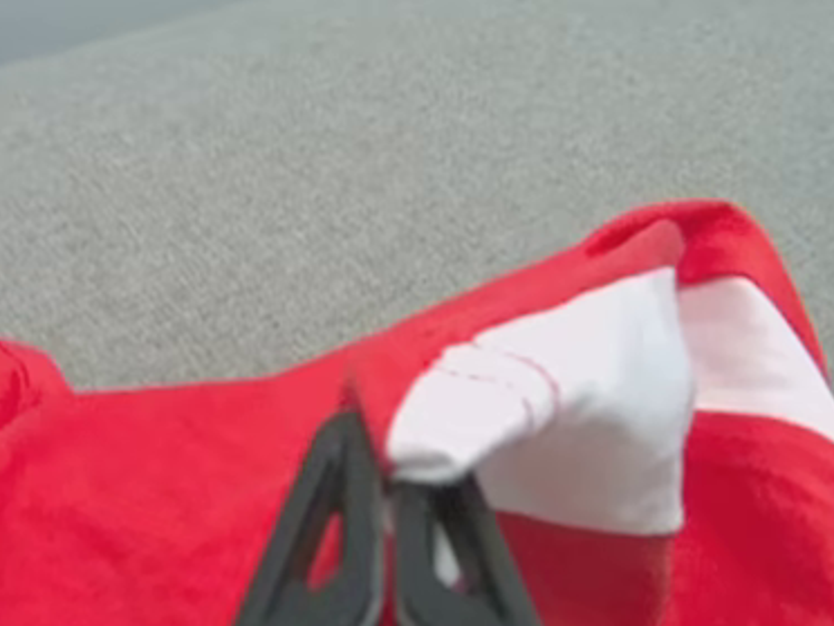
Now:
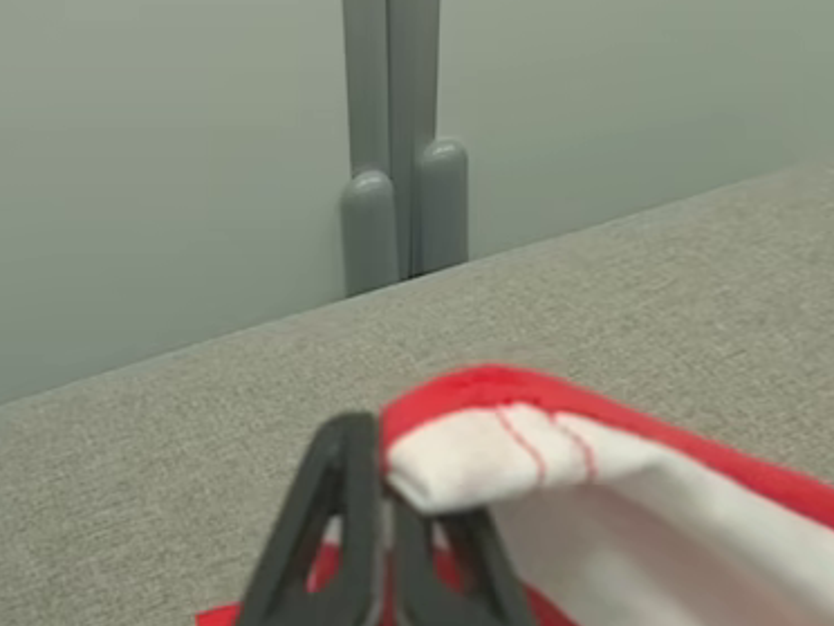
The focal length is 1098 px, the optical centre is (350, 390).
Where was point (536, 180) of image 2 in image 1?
[66, 45]
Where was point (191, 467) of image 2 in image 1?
out of view
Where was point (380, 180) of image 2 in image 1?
out of view
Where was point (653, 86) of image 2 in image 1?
out of view
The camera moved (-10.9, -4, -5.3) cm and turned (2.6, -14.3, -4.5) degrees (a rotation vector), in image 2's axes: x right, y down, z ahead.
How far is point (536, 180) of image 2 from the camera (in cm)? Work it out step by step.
Same point in image 1: (66, 45)
Lens distortion: small
Corrected for the turn = (66, 45) rotated by (-2.6, 14.3, 4.5) degrees = (372, 99)
Shift in x = 372 - 536 = -164 px
Pixels from centre = 372 - 350 = 22 px
Depth = (focal length * move right - pixels from centre * move ahead) / shift = (1098 * (-10.9) - 22 * (-5.3)) / (-164) = (-11968.2 - (-116.6)) / (-164) = -11851.6 / (-164) = 72.3 cm
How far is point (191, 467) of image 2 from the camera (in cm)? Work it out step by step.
Same point in image 1: out of view, so can't triangulate
Depth ≈ 34.3 cm
